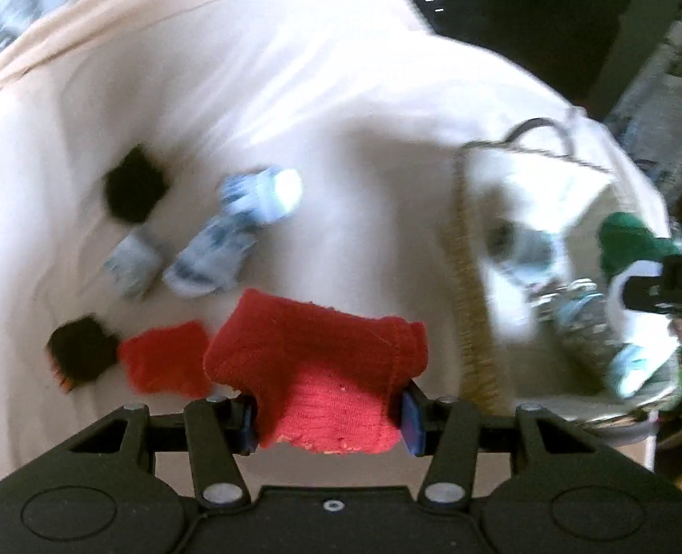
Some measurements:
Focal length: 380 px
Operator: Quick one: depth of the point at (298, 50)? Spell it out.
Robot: Thirty-nine centimetres.
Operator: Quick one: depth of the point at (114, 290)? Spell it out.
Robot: Thirty-three centimetres.
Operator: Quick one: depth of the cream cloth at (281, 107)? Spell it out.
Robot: Forty-two centimetres.
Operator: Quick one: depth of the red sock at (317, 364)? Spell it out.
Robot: Twelve centimetres.
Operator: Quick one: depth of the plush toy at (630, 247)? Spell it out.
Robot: Twenty-one centimetres.
